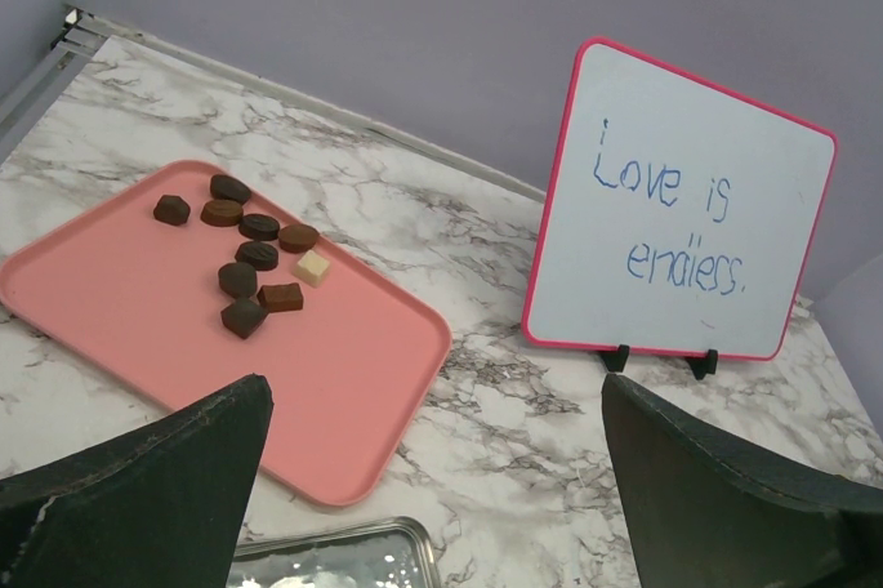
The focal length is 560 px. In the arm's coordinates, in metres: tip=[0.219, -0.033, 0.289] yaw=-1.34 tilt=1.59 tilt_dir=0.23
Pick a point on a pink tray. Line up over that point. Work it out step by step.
Pink tray: pixel (108, 283)
Going straight down, the gripper lands: below the picture
Gap right in the picture: about -0.156 m
Gap up in the picture: about 0.214 m
Picture right, in the arm's axes = (cos(yaw), sin(yaw)) = (cos(-1.34), sin(-1.34)) = (0.229, -0.973)
Picture up, in the arm's axes = (-sin(yaw), cos(yaw)) = (0.973, 0.229)
Move = gap right * picture right + gap up * picture up = -0.156 * (0.229, -0.973) + 0.214 * (0.973, 0.229) = (0.172, 0.201) m
Goal = tip + move = (0.219, -0.033) + (0.172, 0.201) = (0.391, 0.168) m
Distance to move = sqrt(0.172^2 + 0.201^2) = 0.265 m
Lined up already (within 0.02 m)? 0.265 >= 0.02, so no
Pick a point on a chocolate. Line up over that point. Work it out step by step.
Chocolate: pixel (222, 212)
Going straight down, the gripper lands: below the picture
Gap right in the picture: about -0.100 m
Gap up in the picture: about 0.312 m
Picture right, in the arm's axes = (cos(yaw), sin(yaw)) = (cos(-1.34), sin(-1.34)) = (0.229, -0.973)
Picture up, in the arm's axes = (-sin(yaw), cos(yaw)) = (0.973, 0.229)
Move = gap right * picture right + gap up * picture up = -0.100 * (0.229, -0.973) + 0.312 * (0.973, 0.229) = (0.281, 0.169) m
Goal = tip + move = (0.219, -0.033) + (0.281, 0.169) = (0.500, 0.136) m
Distance to move = sqrt(0.281^2 + 0.169^2) = 0.328 m
Lined up already (within 0.02 m)? 0.328 >= 0.02, so no
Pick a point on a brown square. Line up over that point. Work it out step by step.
Brown square: pixel (280, 297)
Going straight down, the gripper lands: below the picture
Gap right in the picture: about -0.033 m
Gap up in the picture: about 0.238 m
Picture right, in the arm's axes = (cos(yaw), sin(yaw)) = (cos(-1.34), sin(-1.34)) = (0.229, -0.973)
Picture up, in the arm's axes = (-sin(yaw), cos(yaw)) = (0.973, 0.229)
Move = gap right * picture right + gap up * picture up = -0.033 * (0.229, -0.973) + 0.238 * (0.973, 0.229) = (0.224, 0.087) m
Goal = tip + move = (0.219, -0.033) + (0.224, 0.087) = (0.443, 0.054) m
Distance to move = sqrt(0.224^2 + 0.087^2) = 0.240 m
Lined up already (within 0.02 m)? 0.240 >= 0.02, so no
